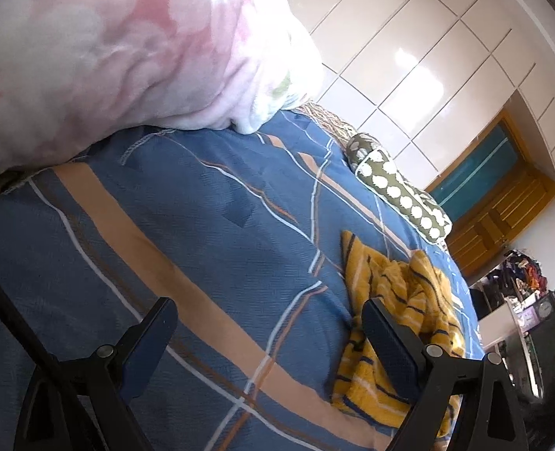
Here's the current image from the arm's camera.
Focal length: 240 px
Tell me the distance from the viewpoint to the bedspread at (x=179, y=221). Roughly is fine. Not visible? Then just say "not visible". Measured from the camera, the bedspread at (x=179, y=221) is 17 centimetres away.
